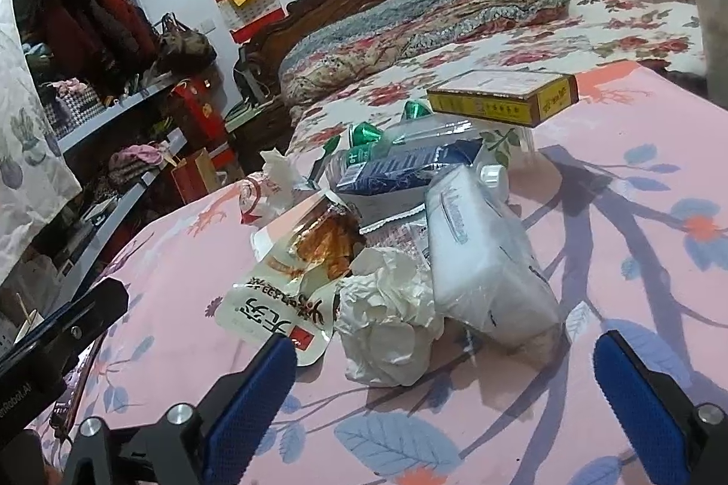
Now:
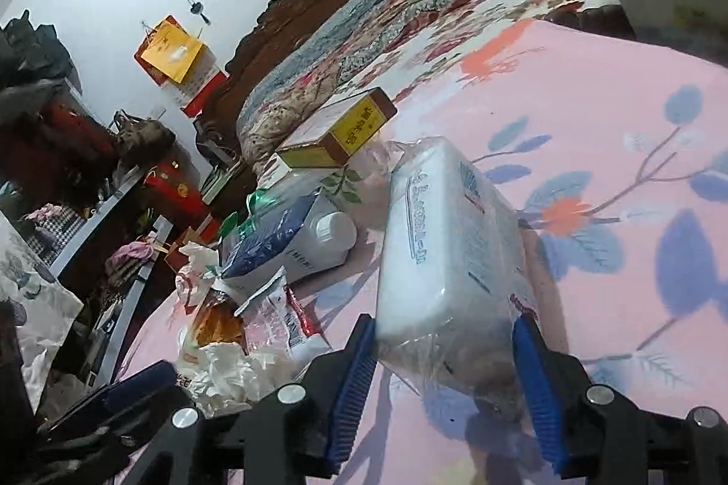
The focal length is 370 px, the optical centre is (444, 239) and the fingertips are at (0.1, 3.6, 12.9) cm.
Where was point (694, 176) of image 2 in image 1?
out of view
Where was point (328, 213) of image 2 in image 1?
[492, 163]
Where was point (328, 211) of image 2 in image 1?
[492, 161]
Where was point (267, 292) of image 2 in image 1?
[409, 218]
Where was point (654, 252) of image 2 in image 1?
out of view
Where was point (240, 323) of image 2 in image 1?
[355, 243]
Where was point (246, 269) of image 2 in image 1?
[375, 190]
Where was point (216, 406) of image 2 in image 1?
[375, 319]
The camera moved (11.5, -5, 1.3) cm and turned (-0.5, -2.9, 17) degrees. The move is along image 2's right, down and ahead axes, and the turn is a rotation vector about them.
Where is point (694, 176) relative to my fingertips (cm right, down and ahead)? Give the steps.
Match in image 1: out of view, so can't triangulate
Depth by eye: about 15.4 cm
Right of the camera: about 12.6 cm
Down from the camera: about -3.2 cm
From the fingertips = (right, down, depth) - fingertips = (12.6, -3.2, 15.4) - (0.1, 3.6, 12.9) = (12.5, -6.8, 2.5) cm
Is that point where the fingertips would close? no
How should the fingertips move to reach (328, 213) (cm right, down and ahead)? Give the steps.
Match in image 1: (492, 163)
Lens distortion: small
Without the rotation = (492, 163) rotated by (0.5, 2.9, -17) degrees = (486, 146)
Shift in x = 486 - 328 = 158 px
Pixels from centre = 486 - 444 = 42 px
Depth = (focal length * move right - pixels from centre * move ahead) / shift = (370 * 11.5 - 42 * 1.3) / 158 = (4255 - 54.6) / 158 = 4200.4 / 158 = 26.6 cm
Right of the camera: about -8.7 cm
Down from the camera: about -2.0 cm
From the fingertips = (right, down, depth) - fingertips = (-8.7, -2.0, 26.6) - (0.1, 3.6, 12.9) = (-8.8, -5.6, 13.7) cm
Is that point where the fingertips would close? no
